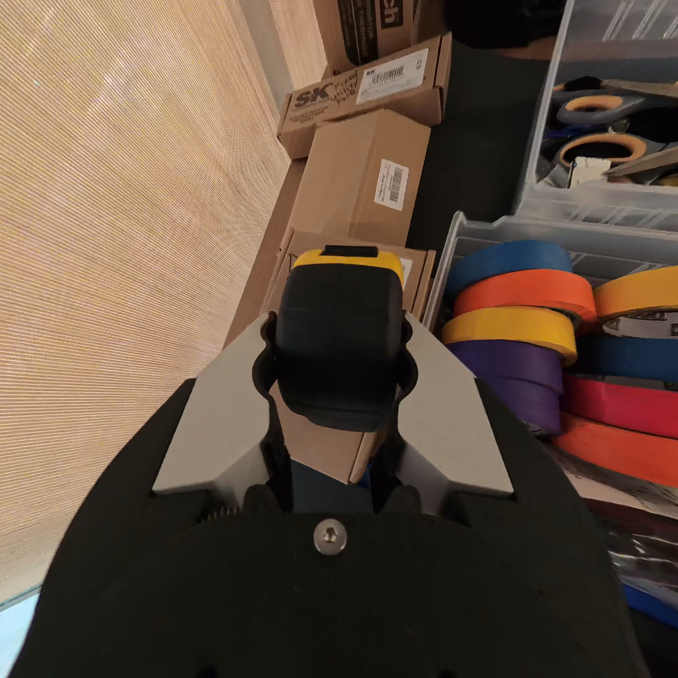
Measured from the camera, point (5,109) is 20.4 cm away.
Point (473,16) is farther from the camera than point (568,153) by 8.2 cm.
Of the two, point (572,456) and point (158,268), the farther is point (158,268).
